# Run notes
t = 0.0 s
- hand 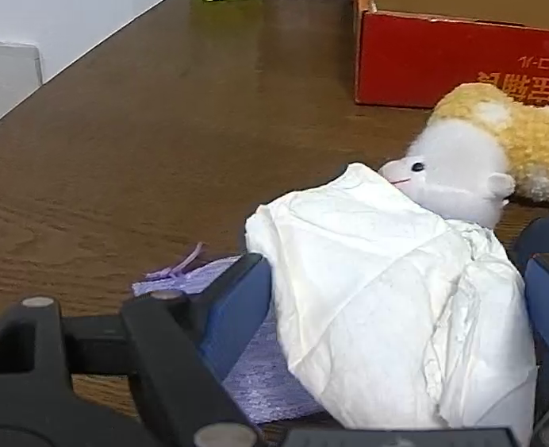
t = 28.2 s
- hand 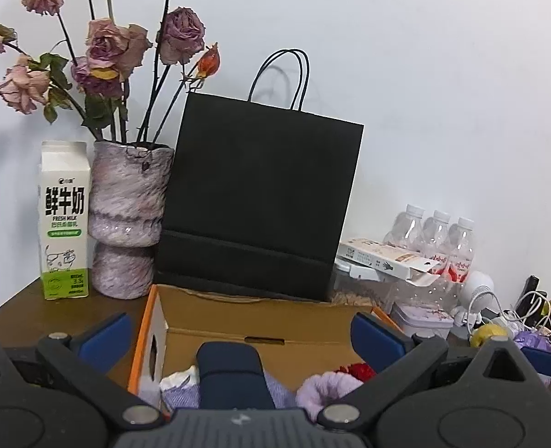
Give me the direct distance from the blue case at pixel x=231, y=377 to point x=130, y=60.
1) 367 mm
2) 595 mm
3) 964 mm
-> 1
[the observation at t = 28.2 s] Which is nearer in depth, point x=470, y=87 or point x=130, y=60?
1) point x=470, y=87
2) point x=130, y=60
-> 2
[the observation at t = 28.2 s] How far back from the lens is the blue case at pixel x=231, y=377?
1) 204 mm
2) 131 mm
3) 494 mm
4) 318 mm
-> 4
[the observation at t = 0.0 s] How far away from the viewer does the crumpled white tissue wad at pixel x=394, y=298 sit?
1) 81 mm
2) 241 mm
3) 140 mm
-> 3
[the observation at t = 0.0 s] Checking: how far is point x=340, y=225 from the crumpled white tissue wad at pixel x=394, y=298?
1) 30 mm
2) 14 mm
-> 1
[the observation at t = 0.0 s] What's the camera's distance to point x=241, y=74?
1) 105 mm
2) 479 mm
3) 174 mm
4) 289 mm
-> 2
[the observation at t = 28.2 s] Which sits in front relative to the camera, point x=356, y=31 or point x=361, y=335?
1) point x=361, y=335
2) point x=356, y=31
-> 1
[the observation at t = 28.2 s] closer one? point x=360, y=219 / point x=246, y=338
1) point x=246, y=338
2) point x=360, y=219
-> 1
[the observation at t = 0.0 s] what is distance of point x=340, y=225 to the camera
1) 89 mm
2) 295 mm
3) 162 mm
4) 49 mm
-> 3
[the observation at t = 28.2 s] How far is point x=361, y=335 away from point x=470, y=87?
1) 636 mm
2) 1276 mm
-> 1
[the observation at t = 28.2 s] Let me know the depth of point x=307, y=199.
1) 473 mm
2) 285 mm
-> 1
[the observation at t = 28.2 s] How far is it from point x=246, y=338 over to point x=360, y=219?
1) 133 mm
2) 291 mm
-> 2
